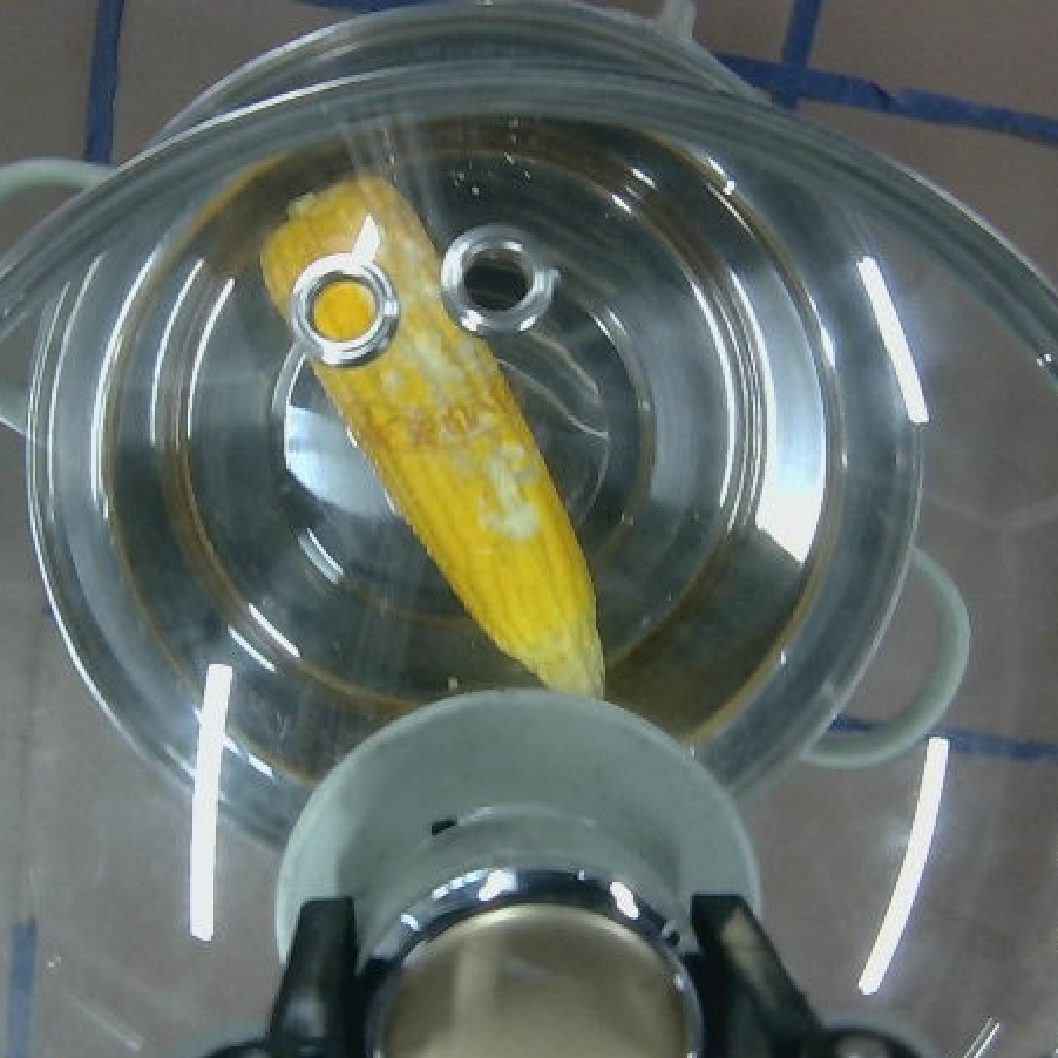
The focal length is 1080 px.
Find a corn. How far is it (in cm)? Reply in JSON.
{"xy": [428, 409], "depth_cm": 24.6}
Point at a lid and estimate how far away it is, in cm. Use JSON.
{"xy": [22, 831], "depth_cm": 40.8}
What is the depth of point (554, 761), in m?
0.15
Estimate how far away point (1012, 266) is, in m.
0.18
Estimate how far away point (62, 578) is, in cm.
26.9
